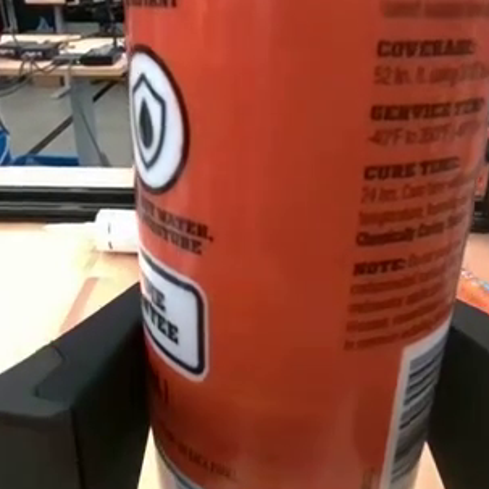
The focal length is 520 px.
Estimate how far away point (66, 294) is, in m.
0.538
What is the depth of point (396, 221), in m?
0.062
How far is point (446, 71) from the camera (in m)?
0.058
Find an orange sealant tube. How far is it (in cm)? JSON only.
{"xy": [317, 25], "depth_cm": 5.4}
